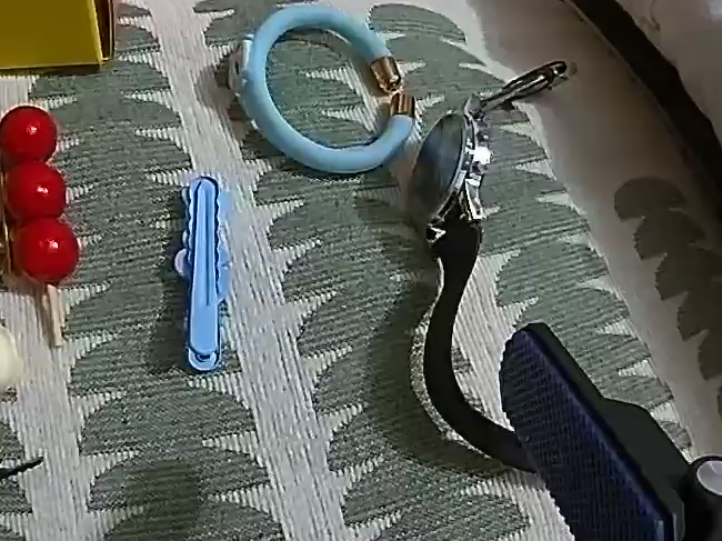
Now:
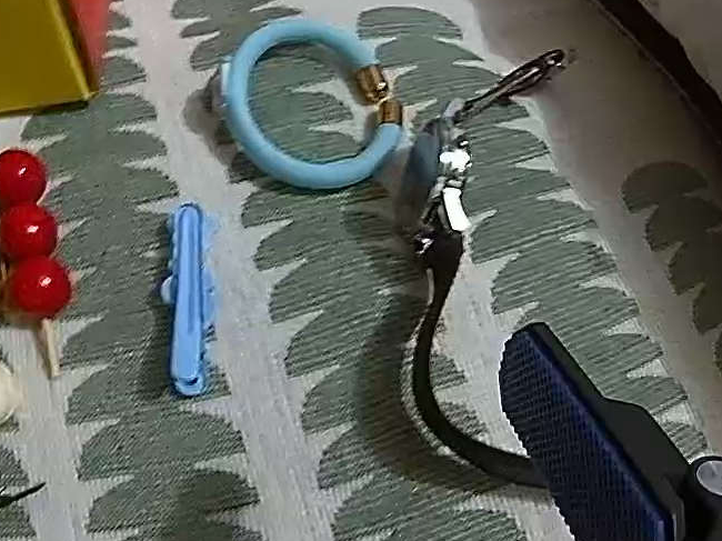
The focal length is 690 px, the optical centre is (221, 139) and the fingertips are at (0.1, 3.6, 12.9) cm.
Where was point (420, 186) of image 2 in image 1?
[434, 178]
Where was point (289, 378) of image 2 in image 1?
[301, 357]
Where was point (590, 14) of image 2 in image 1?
[583, 34]
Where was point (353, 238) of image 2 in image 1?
[365, 223]
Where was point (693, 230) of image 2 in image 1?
[676, 243]
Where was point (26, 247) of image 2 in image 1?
[33, 208]
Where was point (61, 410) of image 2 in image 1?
[63, 380]
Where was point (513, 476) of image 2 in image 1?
[518, 462]
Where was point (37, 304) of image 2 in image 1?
[42, 269]
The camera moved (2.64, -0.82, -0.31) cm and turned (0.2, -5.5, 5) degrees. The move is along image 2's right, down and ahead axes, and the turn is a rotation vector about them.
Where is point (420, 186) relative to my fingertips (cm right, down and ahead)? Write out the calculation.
Match in image 1: (434, 178)
Lens distortion: small
Corrected for the turn = (434, 178) rotated by (-0.2, 5.5, -5) degrees = (512, 160)
Disparity in x = 512 - 420 = 92 px
Pixels from centre = 512 - 221 = 291 px
Depth = (focal length * move right - pixels from centre * move ahead) / disparity = (690 * 2.64 - 291 * (-0.31)) / 92 = (1821.6 - (-90.21)) / 92 = 1911.81 / 92 = 20.8 cm
Right of the camera ~ 6.2 cm
Down from the camera ~ 1.5 cm
From the fingertips = (right, down, depth) - fingertips = (6.2, 1.5, 20.8) - (0.1, 3.6, 12.9) = (6.1, -2.1, 7.9) cm
Is that point where the fingertips would close? no
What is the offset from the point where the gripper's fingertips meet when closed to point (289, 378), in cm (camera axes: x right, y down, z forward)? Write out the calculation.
Match in image 1: (301, 357)
Lens distortion: small
Corrected for the turn = (301, 357) rotated by (-0.2, 5.5, -5) degrees = (388, 353)
Disparity in x = 388 - 289 = 99 px
Pixels from centre = 388 - 221 = 167 px
Depth = (focal length * move right - pixels from centre * move ahead) / disparity = (690 * 2.64 - 167 * (-0.31)) / 99 = (1821.6 - (-51.77)) / 99 = 1873.37 / 99 = 18.9 cm
Right of the camera ~ 2.0 cm
Down from the camera ~ 6.9 cm
From the fingertips = (right, down, depth) - fingertips = (2.0, 6.9, 18.9) - (0.1, 3.6, 12.9) = (1.9, 3.3, 6.0) cm
Is that point where the fingertips would close? no
